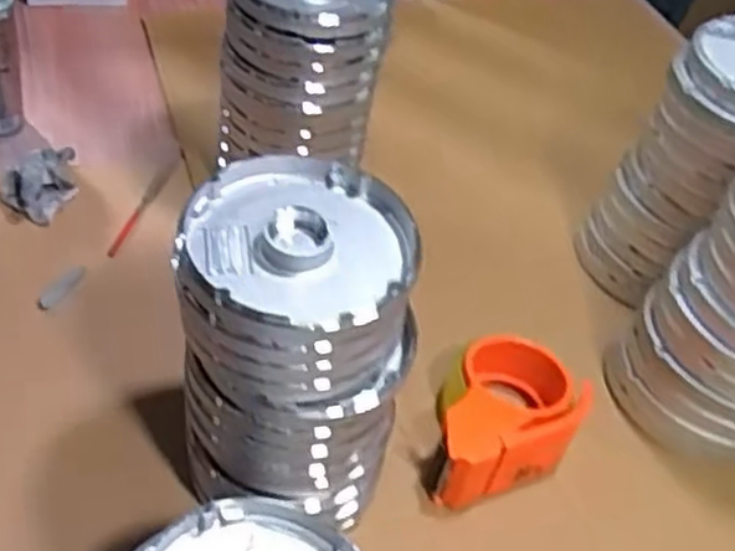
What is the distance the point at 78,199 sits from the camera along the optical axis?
77.3cm

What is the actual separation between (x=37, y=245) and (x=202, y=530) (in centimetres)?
36.7

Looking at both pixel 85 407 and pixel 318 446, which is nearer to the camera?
pixel 318 446

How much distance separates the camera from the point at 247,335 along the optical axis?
47.9 centimetres

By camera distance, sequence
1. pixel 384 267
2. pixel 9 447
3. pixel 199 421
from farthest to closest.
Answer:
pixel 9 447
pixel 199 421
pixel 384 267

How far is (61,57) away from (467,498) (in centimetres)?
64.8

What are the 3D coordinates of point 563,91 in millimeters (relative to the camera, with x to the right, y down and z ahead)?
(214, -210, 1038)

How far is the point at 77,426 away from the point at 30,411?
0.039 m

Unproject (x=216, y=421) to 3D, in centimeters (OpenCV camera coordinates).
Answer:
(-9.8, 9.4, 56.2)

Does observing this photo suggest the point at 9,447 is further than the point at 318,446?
Yes

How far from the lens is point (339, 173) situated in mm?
552

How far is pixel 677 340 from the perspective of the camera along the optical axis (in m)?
0.702

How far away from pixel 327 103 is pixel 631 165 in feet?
0.914

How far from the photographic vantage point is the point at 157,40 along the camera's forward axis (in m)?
0.964

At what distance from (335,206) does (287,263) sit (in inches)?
2.48

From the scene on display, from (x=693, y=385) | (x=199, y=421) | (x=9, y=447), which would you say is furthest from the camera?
(x=693, y=385)

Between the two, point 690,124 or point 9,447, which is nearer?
point 9,447

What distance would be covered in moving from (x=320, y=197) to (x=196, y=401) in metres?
0.154

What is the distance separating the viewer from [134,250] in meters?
0.781

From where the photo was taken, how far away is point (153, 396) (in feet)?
2.158

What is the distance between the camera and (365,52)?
2.273 feet

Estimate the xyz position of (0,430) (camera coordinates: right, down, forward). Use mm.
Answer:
(-279, 120, 637)

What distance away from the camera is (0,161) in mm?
808
